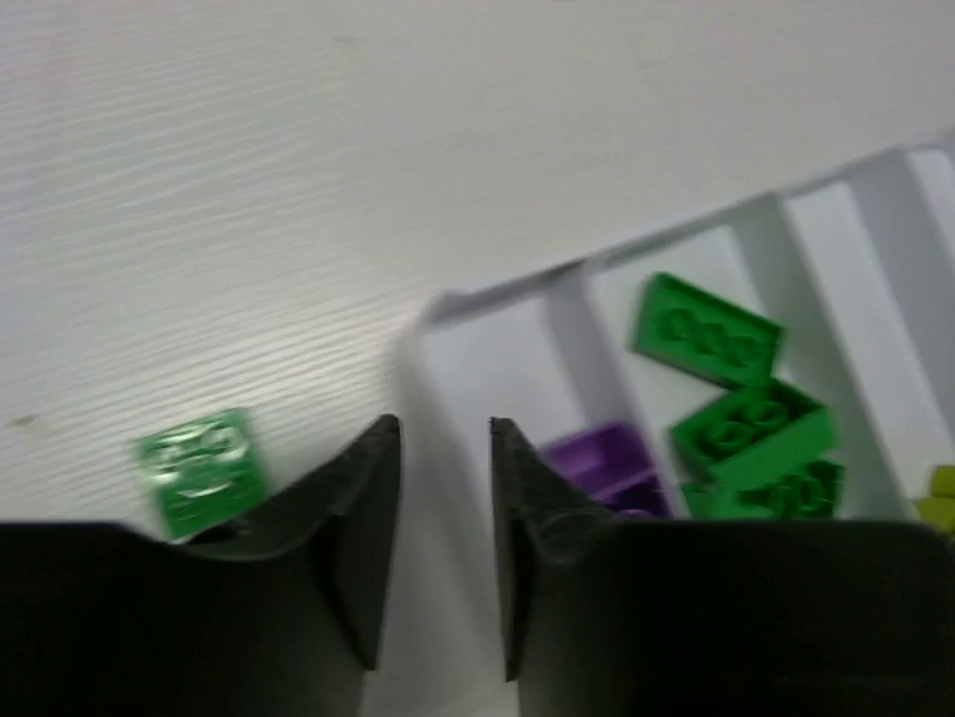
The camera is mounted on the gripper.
Is there more horizontal room between the white tray at (843, 257) and the left edge of the photo than between it and the right edge?
Yes
If you covered the half of the photo that does show the part of the white tray at (843, 257), which half would stay visible, left or right?
Left
